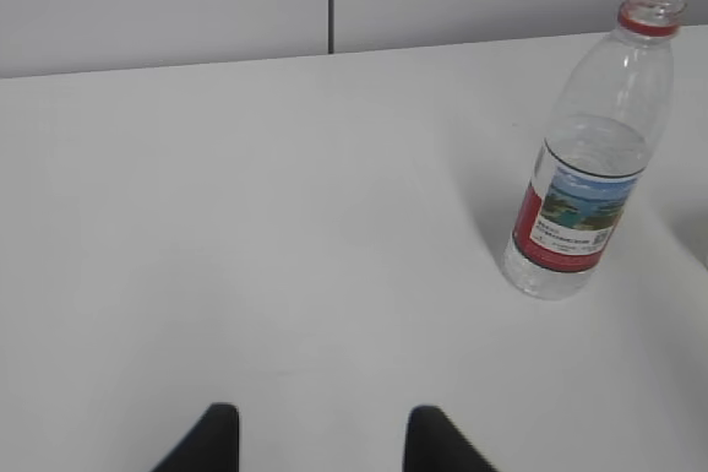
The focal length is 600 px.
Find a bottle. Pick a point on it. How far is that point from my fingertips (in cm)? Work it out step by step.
Where the fingertips would meet: at (329, 452), depth ≈ 12.0 cm
Bottle: at (586, 159), depth ≈ 35.8 cm
Forward = object depth − fingertip depth = 35.8 − 12.0 = 23.8 cm
Right of the fingertips ≈ 15.7 cm
Down from the fingertips ≈ -10.3 cm
Total distance = √(forward² + right² + down²) = √(23.8² + 15.7² + (-10.3)²) = 30.3 cm
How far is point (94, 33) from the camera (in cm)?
66.0
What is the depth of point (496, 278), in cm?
46.0
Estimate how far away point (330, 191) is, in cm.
53.2
